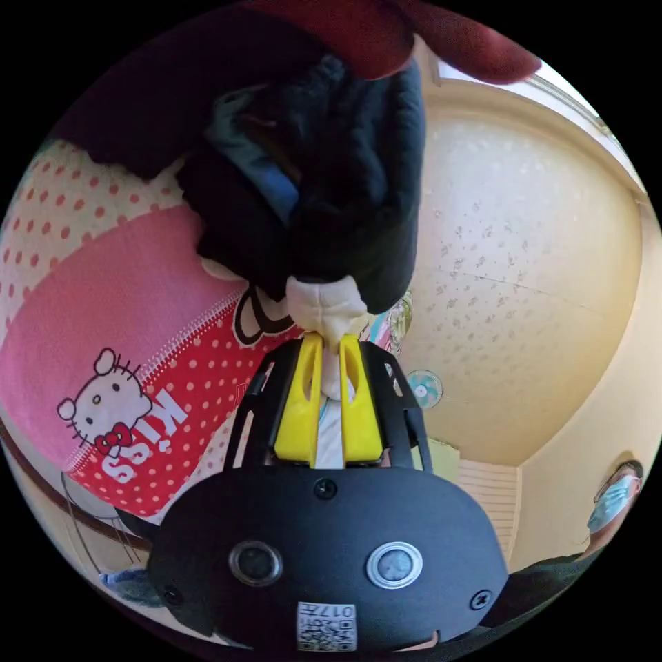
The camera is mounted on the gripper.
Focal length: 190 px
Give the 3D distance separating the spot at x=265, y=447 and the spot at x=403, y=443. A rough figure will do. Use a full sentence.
The actual distance between the spot at x=265, y=447 and the spot at x=403, y=443 is close to 50 mm.
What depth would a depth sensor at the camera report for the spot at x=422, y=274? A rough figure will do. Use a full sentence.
The distance from the camera to the spot at x=422, y=274 is 1194 mm.
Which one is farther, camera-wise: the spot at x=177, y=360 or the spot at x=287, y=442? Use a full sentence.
Comparing the spot at x=177, y=360 with the spot at x=287, y=442, the object at greater depth is the spot at x=177, y=360.
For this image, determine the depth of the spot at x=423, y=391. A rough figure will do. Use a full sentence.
The distance between the lens and the spot at x=423, y=391 is 1375 mm.
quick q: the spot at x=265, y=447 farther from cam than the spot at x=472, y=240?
No.
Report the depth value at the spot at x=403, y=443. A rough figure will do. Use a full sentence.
The image puts the spot at x=403, y=443 at a depth of 64 mm.
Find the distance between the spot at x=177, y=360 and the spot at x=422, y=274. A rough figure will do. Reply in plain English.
Straight-line distance, the spot at x=177, y=360 to the spot at x=422, y=274: 1359 mm.
